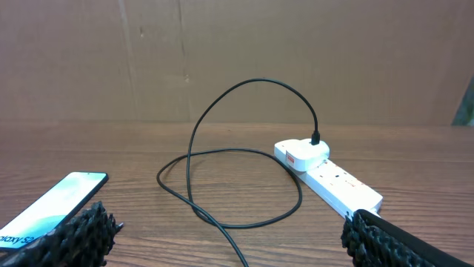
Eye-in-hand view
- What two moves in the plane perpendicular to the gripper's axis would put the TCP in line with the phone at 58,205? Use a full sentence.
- To center the phone at 58,205 on the tool axis, the gripper moves 26.6 centimeters left and 17.5 centimeters down.
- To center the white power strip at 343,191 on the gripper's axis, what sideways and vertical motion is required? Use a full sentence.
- In gripper coordinates, pointing the fingers straight at the white power strip at 343,191 calls for a shift of 15.3 centimeters right and 14.7 centimeters down.
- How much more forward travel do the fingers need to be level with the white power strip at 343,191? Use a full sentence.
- The forward distance from the fingertips along the tool axis to the white power strip at 343,191 is 20.4 centimeters.
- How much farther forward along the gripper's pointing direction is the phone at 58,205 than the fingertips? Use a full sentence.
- Projected onto the approach axis, the distance from the fingertips to the phone at 58,205 comes to 20.5 centimeters.
